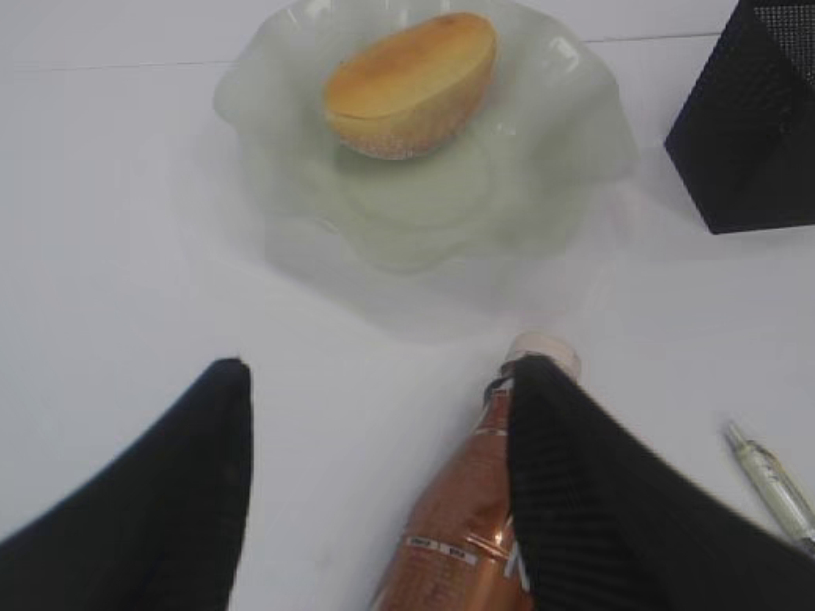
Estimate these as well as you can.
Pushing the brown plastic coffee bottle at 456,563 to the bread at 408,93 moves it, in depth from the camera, farther
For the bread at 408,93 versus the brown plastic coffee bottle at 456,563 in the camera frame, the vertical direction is up.
